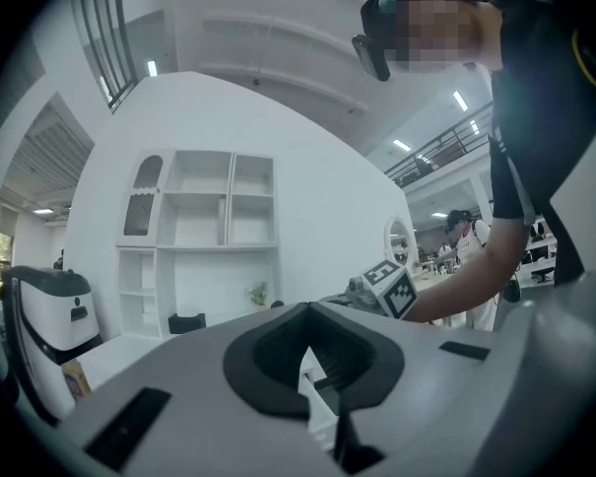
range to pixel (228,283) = 0.95 m.
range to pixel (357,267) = 1.39 m.
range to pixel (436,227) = 5.00 m.
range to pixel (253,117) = 1.29 m.
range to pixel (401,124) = 3.94 m.
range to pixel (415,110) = 3.28 m.
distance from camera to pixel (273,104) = 1.45 m.
